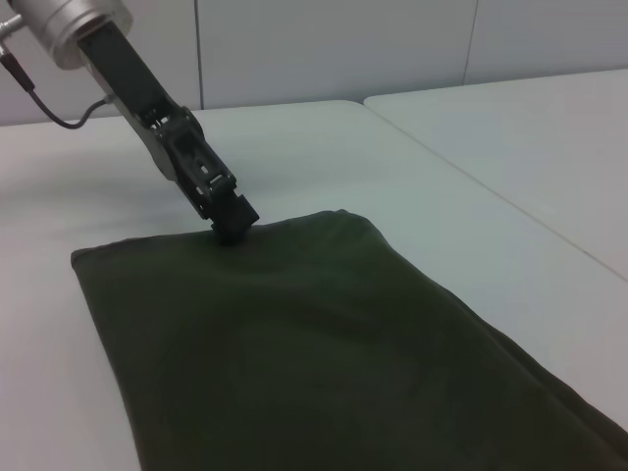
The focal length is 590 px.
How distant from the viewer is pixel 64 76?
659 millimetres

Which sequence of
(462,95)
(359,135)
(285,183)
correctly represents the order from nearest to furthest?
(285,183) < (359,135) < (462,95)

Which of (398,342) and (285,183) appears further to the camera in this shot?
(285,183)

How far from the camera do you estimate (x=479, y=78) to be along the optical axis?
890 millimetres

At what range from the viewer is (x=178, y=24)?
0.680 m

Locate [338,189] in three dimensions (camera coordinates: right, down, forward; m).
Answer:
(0.017, -0.045, 0.561)

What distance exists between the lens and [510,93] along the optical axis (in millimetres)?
845

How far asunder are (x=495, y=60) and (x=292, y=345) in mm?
685

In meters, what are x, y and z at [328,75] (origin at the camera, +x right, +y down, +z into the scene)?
(0.011, -0.215, 0.787)

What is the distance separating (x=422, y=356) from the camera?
354 mm

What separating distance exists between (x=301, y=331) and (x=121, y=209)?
0.232m

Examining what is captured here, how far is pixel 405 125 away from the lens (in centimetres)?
72.0

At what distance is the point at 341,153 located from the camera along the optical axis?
2.091 ft

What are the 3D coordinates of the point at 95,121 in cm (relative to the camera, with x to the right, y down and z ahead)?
(-25.4, -13.2, 68.0)

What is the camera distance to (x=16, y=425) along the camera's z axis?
0.308 m

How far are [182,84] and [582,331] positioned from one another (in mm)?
526

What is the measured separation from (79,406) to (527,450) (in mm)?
232

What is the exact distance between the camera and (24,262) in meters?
0.435

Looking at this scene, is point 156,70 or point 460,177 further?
point 156,70

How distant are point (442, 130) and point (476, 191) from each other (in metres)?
0.159

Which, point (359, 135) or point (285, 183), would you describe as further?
point (359, 135)

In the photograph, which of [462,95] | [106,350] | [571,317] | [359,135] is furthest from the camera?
[462,95]

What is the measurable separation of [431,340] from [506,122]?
0.455 metres
